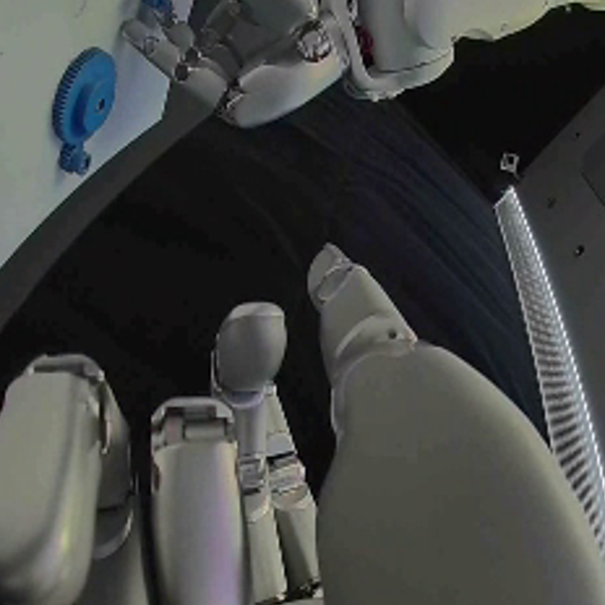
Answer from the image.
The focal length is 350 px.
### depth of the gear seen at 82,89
~22.2 cm.

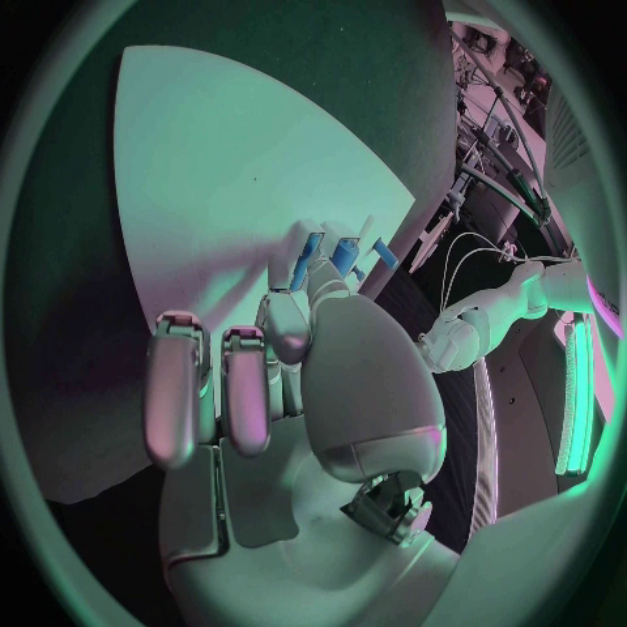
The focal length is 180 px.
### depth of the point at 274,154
~7.8 cm.

